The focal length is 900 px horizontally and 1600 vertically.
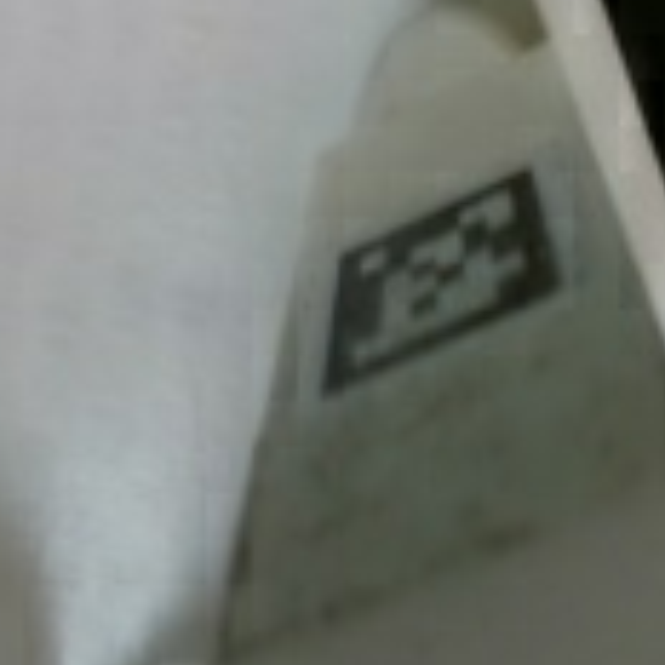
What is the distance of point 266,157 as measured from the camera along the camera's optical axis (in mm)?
145

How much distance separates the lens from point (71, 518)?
16.1 cm

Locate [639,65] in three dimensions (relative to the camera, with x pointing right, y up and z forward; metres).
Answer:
(0.047, 0.023, 0.133)

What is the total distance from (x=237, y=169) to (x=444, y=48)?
3.5 centimetres

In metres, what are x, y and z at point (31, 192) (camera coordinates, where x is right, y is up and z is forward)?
(-0.047, 0.013, 0.151)

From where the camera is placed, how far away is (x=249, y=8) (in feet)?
0.46

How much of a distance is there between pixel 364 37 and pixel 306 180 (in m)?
0.02

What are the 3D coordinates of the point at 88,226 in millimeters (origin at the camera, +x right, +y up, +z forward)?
(-39, 10, 151)

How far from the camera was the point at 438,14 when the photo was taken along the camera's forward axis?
0.14 meters

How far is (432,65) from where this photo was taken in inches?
5.24

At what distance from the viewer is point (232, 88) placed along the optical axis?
14.3 cm

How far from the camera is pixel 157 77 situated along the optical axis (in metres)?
0.14

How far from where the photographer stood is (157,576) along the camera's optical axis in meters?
0.16

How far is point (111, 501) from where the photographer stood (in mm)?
161
